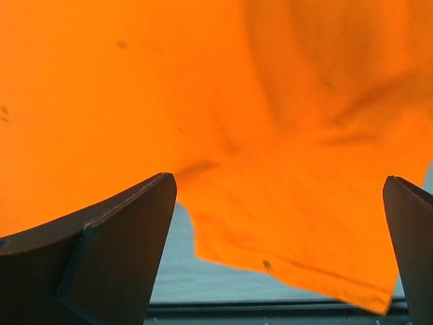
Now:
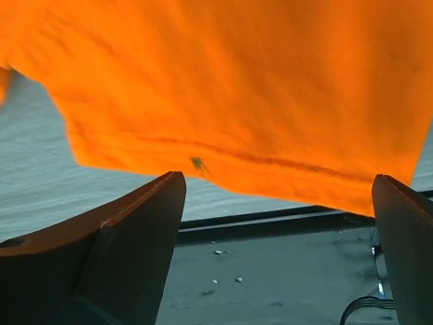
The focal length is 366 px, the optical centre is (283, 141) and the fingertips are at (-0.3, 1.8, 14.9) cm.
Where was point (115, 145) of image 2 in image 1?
[220, 248]
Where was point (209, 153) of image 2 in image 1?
[274, 259]
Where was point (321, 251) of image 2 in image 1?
out of view
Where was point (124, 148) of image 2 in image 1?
[225, 250]
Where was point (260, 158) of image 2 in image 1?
[305, 266]
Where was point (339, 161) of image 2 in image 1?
[351, 272]
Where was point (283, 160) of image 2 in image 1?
[318, 269]
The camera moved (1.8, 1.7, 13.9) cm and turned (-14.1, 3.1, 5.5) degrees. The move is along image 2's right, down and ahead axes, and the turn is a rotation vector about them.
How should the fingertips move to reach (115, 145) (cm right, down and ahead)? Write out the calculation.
In image 1: (220, 248)
Lens distortion: small
Without the rotation = (220, 248) rotated by (14.1, -3.1, -5.5) degrees = (208, 162)
Parallax in x = 208 - 115 = 93 px
Pixels from centre = 208 - 283 = -75 px
Depth = (focal length * move right - pixels from centre * move ahead) / parallax = (366 * 1.8 - (-75) * 13.9) / 93 = (658.8 - (-1042.5)) / 93 = 1701.3 / 93 = 18.3 cm
Right of the camera = (x - centre x) * depth / focal length = (115 - 283) * 18.3 / 366 = -8.4 cm
Down from the camera = (y - centre y) * depth / focal length = (145 - 141) * 18.3 / 366 = 0.2 cm
From the fingertips = (right, down, depth) - fingertips = (-8.4, 0.2, 18.3) - (-0.3, 1.8, 14.9) = (-8.1, -1.6, 3.4) cm
Would closing now pinch that exact spot? no
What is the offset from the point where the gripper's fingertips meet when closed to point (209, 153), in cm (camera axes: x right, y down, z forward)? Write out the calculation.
In image 1: (274, 259)
Lens distortion: small
Without the rotation = (274, 259) rotated by (14.1, -3.1, -5.5) degrees = (262, 167)
Parallax in x = 262 - 209 = 53 px
Pixels from centre = 262 - 283 = -21 px
Depth = (focal length * move right - pixels from centre * move ahead) / parallax = (366 * 1.8 - (-21) * 13.9) / 53 = (658.8 - (-291.9)) / 53 = 950.7 / 53 = 17.9 cm
Right of the camera = (x - centre x) * depth / focal length = (209 - 283) * 17.9 / 366 = -3.6 cm
Down from the camera = (y - centre y) * depth / focal length = (153 - 141) * 17.9 / 366 = 0.6 cm
From the fingertips = (right, down, depth) - fingertips = (-3.6, 0.6, 17.9) - (-0.3, 1.8, 14.9) = (-3.3, -1.2, 3.0) cm
Would closing now pinch that exact spot? no
